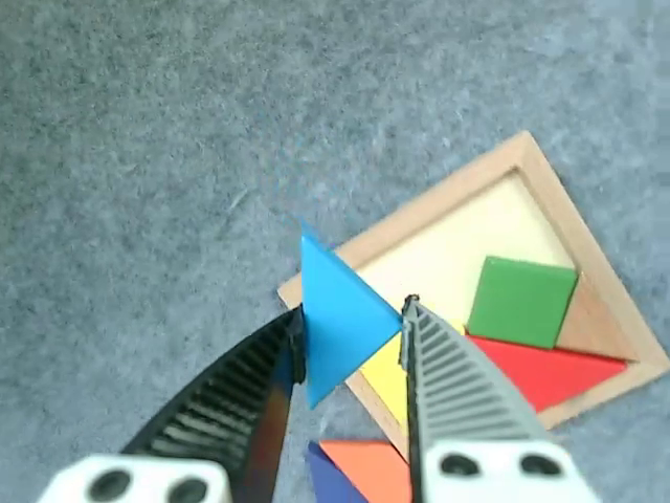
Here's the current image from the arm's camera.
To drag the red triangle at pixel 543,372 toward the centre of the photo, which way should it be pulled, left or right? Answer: left
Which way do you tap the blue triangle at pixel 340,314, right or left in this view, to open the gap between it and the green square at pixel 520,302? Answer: left
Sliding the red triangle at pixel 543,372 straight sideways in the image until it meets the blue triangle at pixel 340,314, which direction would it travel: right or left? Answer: left
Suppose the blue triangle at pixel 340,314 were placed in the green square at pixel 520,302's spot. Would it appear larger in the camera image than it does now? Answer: no
